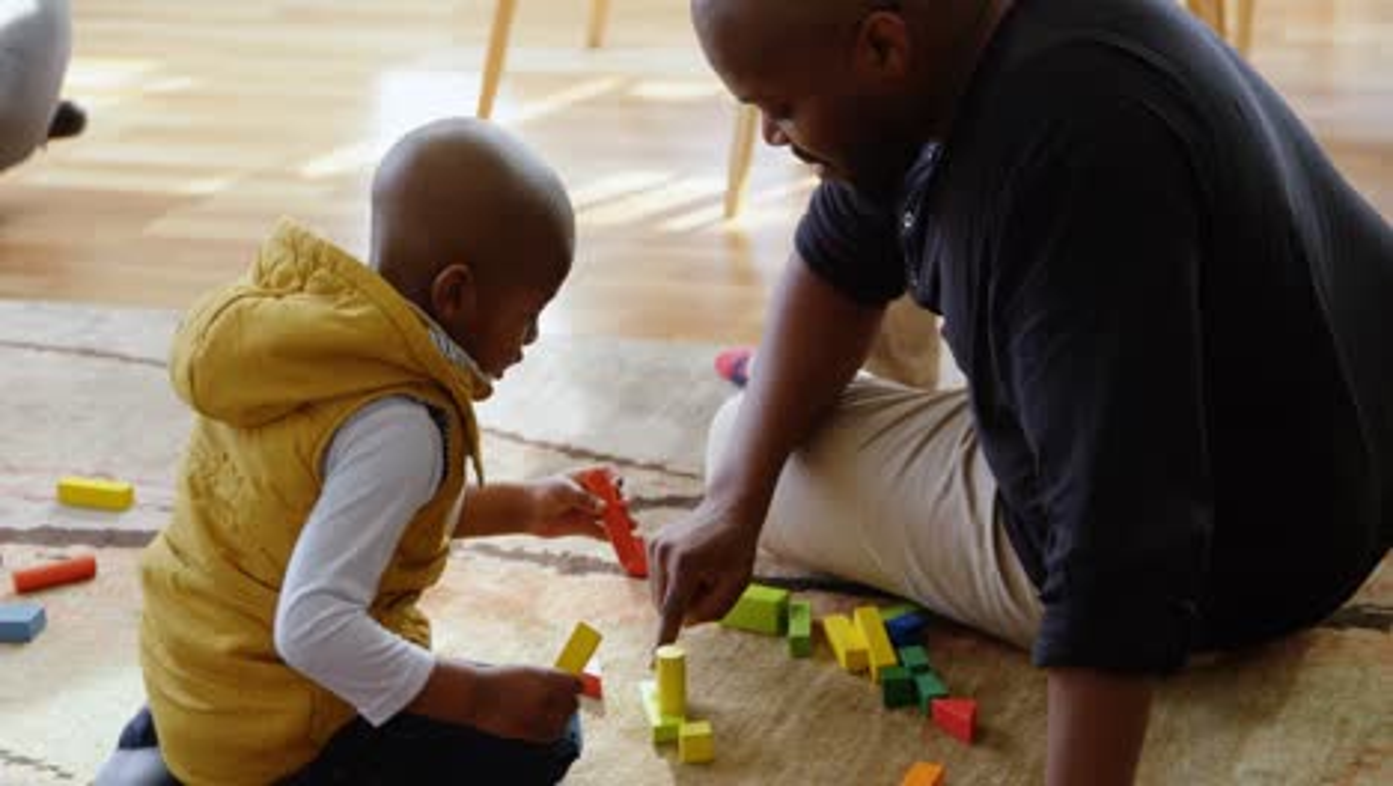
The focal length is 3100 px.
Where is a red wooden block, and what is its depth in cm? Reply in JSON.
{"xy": [617, 525], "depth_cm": 256.0}
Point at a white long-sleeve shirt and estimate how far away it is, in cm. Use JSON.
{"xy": [358, 561], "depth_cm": 218.8}
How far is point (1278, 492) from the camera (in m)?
2.345
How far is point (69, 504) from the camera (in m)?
2.879
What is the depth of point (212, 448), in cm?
229.3
